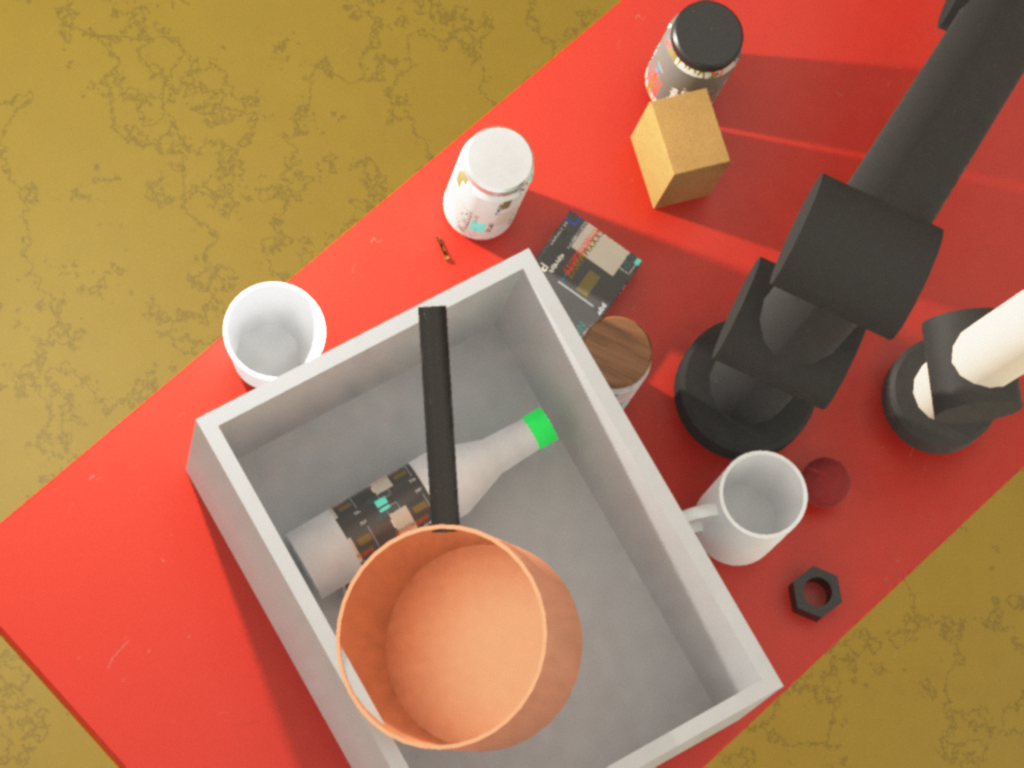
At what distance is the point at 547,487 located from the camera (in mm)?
2744

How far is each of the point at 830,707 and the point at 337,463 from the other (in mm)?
991

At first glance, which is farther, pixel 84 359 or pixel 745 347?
pixel 84 359

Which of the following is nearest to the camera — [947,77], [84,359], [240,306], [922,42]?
[947,77]

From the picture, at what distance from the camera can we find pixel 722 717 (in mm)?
2544

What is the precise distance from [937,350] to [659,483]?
27.4 cm

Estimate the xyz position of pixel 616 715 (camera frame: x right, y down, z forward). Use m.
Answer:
(0.086, 0.272, 2.703)

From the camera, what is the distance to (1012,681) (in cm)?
357.6

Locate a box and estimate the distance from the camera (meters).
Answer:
[585, 270], 2.772 meters

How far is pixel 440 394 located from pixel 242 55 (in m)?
1.217

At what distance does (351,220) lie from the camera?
3.603m

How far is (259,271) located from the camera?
357.4cm

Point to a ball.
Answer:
(826, 482)

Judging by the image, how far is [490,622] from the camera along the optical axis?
2574mm

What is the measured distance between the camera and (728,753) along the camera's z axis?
351.1 centimetres

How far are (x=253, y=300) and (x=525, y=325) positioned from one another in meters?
0.223

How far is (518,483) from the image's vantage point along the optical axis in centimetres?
274.1

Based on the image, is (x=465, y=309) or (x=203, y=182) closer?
(x=465, y=309)

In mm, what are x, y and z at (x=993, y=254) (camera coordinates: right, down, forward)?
(418, -112, 2857)
